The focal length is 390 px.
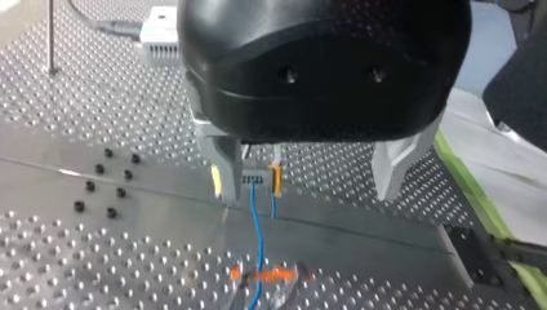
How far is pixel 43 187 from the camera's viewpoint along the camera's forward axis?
1.275 ft

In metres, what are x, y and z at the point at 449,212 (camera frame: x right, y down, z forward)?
(0.258, 0.072, 0.588)

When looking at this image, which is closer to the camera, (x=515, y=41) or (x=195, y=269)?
(x=195, y=269)

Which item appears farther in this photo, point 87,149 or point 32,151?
point 87,149

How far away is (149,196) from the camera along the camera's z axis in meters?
0.424

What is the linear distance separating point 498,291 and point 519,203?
0.271 metres

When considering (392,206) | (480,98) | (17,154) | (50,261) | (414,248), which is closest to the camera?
(50,261)

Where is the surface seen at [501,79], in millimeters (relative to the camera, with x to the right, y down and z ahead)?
(632, -238, 1109)

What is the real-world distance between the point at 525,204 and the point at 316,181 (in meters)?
0.407

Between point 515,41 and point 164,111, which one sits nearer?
point 164,111

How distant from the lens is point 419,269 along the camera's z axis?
1.534ft

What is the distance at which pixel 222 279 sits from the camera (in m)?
0.368

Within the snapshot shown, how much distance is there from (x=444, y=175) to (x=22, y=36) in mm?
716

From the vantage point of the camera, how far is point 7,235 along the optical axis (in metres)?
0.336

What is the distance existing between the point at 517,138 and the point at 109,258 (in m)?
1.019

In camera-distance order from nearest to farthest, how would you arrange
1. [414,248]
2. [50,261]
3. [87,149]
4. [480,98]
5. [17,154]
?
[50,261] < [17,154] < [87,149] < [414,248] < [480,98]

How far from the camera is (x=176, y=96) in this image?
1.993 feet

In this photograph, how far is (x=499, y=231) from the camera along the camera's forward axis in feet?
1.926

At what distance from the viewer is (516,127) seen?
1042 millimetres

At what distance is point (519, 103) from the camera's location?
1035 millimetres

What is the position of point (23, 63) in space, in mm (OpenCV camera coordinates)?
(-353, -139, 548)

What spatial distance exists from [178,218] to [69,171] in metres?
0.127

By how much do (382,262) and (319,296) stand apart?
0.106m
